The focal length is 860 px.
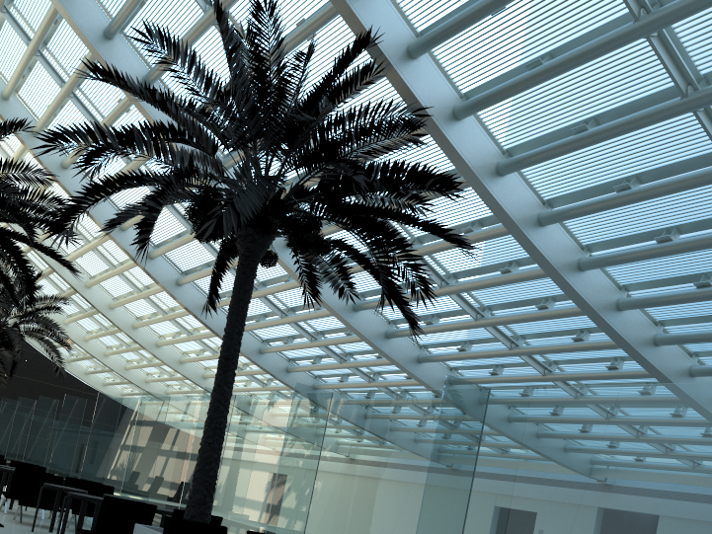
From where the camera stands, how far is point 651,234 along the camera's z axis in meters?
12.0

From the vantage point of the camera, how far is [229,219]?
8666 millimetres

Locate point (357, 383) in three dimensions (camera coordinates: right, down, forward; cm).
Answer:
(6, 295, 2193)

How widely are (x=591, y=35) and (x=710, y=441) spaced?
5.71m

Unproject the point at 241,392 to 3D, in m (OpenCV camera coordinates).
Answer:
(-3.93, 4.25, 29.28)

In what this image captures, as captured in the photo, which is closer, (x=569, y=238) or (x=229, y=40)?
(x=229, y=40)

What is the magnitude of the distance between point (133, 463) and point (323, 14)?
25.5ft

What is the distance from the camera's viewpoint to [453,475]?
24.7ft

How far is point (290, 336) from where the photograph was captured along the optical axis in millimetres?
22118

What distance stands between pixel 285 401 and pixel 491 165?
415 centimetres

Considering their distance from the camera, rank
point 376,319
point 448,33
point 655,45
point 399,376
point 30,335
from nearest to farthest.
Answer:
point 655,45, point 448,33, point 376,319, point 399,376, point 30,335

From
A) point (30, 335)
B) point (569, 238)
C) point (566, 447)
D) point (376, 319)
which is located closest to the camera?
point (566, 447)

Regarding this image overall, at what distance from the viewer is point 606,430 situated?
6564 mm

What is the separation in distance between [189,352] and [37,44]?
12655mm

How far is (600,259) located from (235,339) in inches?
210

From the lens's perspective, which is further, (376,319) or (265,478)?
(376,319)

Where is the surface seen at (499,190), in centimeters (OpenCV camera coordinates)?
(190, -99, 1202)

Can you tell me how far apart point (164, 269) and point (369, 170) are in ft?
40.3

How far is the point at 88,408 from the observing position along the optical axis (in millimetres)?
19436

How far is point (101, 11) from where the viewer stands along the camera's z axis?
15.8 meters

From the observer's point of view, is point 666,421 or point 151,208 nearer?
point 666,421

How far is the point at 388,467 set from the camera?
8.79m

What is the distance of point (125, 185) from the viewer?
34.8 feet
